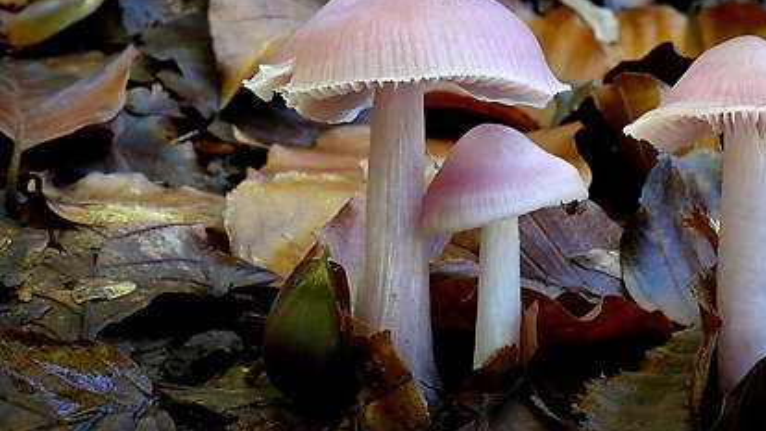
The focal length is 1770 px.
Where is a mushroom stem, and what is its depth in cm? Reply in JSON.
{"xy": [398, 228], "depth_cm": 28.9}
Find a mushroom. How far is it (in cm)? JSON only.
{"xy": [395, 82], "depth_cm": 28.5}
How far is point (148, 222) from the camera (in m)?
0.325
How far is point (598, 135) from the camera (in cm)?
36.4
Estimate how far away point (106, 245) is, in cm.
31.7
